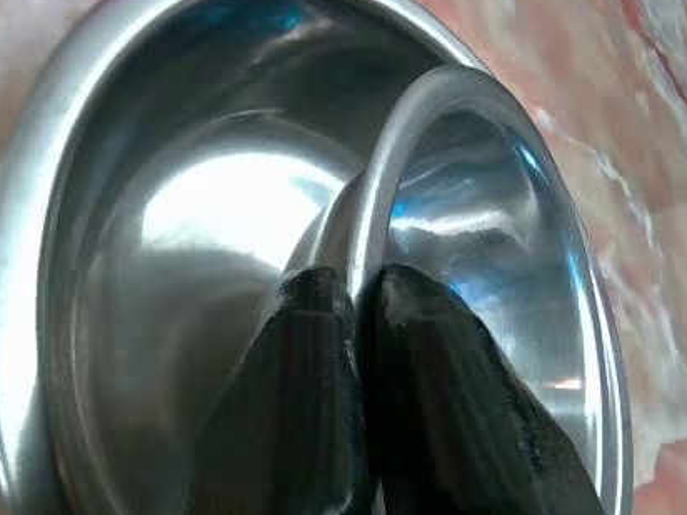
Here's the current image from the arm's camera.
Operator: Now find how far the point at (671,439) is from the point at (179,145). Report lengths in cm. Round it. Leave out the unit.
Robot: 26
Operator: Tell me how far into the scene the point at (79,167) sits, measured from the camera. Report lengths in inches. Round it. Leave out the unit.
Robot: 5
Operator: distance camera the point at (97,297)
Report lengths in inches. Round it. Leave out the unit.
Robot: 5
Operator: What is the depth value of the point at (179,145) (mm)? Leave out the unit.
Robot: 159
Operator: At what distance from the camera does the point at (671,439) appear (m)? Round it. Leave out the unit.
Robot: 0.31
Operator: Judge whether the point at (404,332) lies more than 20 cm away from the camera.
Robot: Nope
